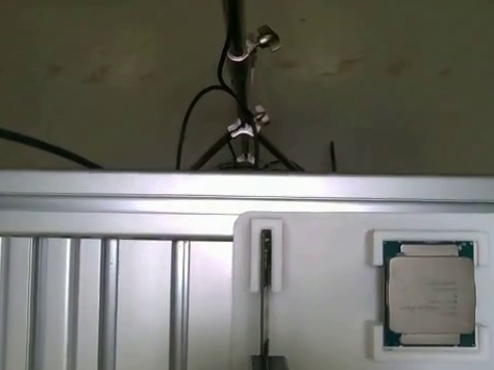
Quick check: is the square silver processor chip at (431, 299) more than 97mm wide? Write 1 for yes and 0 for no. 0
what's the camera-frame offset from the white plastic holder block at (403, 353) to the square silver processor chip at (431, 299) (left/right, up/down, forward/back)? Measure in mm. 12mm to the right / 28mm up / 4mm back
